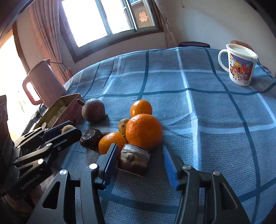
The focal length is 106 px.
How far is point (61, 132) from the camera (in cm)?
12.4
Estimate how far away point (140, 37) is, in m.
1.349
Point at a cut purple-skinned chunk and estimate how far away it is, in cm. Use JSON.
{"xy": [134, 159], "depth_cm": 9.9}
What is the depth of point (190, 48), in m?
0.257
